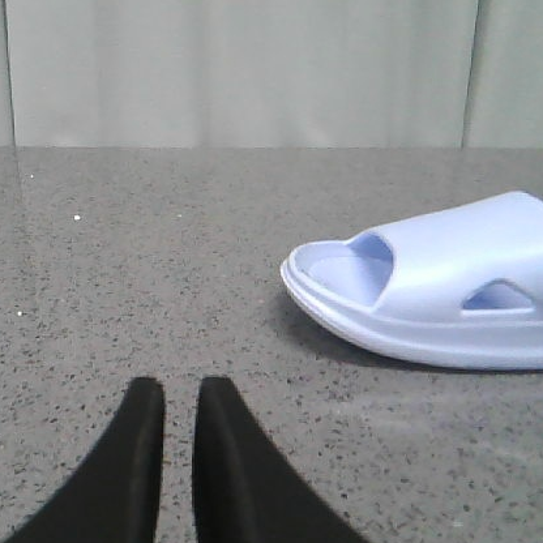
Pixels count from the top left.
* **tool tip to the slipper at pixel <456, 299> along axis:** 15.2cm.
